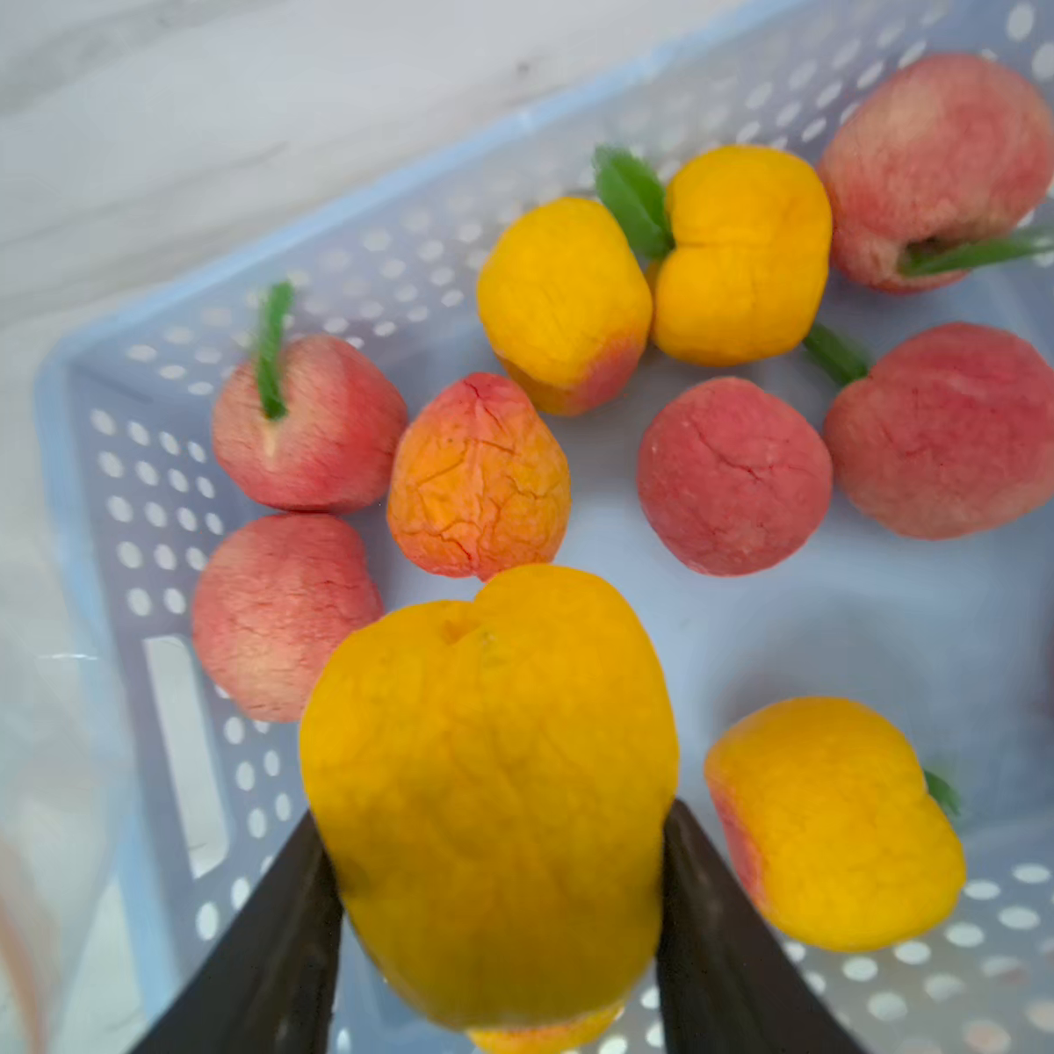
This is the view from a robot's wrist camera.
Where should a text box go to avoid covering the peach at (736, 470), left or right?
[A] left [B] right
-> A
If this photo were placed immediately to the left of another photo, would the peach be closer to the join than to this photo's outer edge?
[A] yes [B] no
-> A
